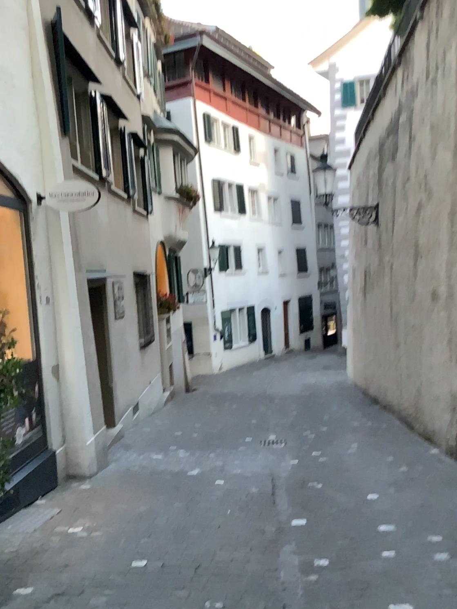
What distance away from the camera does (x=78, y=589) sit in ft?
11.2

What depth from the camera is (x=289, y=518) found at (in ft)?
15.1

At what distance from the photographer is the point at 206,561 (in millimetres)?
3813

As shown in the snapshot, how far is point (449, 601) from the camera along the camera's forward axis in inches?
123

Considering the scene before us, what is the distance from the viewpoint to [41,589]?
3422mm

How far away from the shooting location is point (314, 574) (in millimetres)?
3565

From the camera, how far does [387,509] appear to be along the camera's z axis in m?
4.68

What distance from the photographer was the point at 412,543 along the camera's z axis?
156 inches

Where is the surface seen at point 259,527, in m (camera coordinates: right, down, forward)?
(0.21, 1.53, 4.43)

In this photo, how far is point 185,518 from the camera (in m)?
4.68
